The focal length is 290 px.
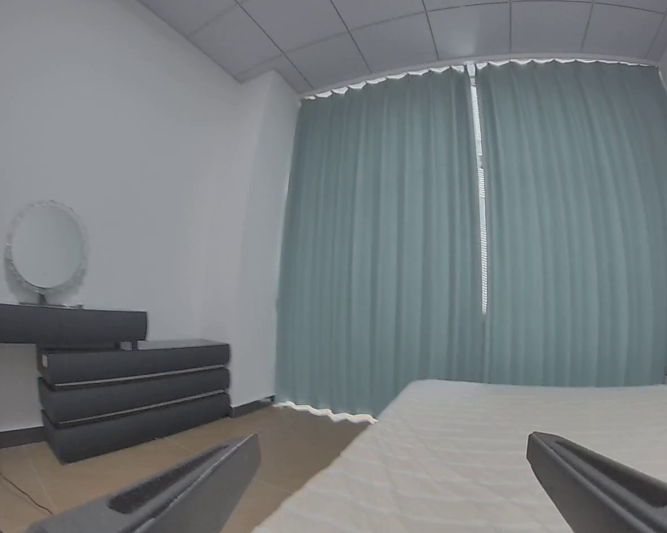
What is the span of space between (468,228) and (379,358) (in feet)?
3.62

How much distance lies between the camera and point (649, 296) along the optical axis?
3.887ft

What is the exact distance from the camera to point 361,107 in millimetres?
2453

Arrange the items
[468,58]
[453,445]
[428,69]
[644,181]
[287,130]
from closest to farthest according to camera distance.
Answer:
[453,445] → [644,181] → [468,58] → [428,69] → [287,130]

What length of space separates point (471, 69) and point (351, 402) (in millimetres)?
2856

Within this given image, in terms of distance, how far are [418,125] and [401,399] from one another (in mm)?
2022

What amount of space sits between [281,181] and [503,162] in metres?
1.79

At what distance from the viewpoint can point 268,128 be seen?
2402 mm

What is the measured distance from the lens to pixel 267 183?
2.42m

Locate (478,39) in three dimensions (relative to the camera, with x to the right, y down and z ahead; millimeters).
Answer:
(1024, -1808, 1785)

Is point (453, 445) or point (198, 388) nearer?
point (453, 445)

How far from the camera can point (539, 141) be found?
1.70 m

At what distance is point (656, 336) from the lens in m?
1.12

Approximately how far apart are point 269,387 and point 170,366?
34.50 inches

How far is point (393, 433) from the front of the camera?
770 millimetres

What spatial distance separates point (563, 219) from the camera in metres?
1.55

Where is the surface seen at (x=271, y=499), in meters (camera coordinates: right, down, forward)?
(-0.305, 0.965, 1.019)

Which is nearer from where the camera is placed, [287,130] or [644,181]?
[644,181]

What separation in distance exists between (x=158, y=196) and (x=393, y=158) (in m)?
1.73

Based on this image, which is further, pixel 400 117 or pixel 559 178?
pixel 400 117

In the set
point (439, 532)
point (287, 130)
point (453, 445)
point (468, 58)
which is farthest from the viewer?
point (287, 130)

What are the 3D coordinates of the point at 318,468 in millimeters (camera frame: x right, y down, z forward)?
(-115, 1018, 1298)

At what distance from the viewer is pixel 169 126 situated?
1971 millimetres
